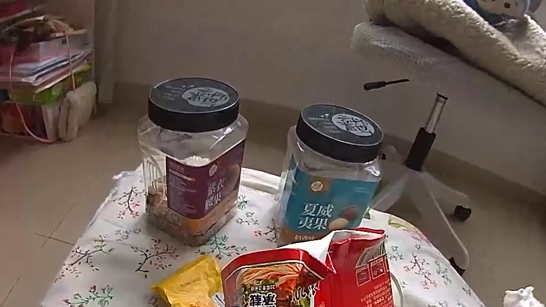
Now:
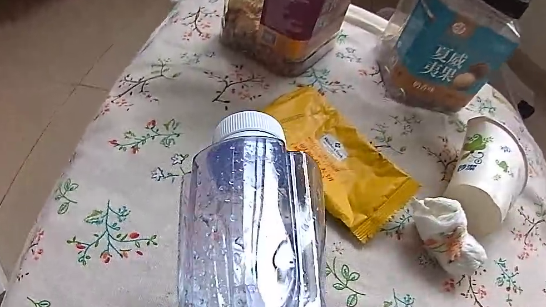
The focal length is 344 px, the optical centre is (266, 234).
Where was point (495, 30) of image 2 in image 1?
[350, 178]
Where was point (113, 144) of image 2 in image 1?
[66, 302]
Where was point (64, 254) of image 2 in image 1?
out of view
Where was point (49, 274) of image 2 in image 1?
out of view
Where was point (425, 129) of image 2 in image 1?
hidden
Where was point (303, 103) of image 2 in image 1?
[200, 269]
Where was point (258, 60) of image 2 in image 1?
[171, 234]
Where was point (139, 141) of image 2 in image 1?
[84, 301]
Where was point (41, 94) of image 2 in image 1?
[18, 242]
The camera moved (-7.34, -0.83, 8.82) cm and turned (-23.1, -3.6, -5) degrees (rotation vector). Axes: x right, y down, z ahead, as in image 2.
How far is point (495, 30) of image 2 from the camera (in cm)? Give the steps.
In image 1: (350, 178)
Lens distortion: too large to triangulate
Depth by eye ≈ 19.9 cm
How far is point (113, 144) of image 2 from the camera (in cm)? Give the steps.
In image 1: (66, 302)
Lens distortion: too large to triangulate
Depth by eye ≈ 23.0 cm
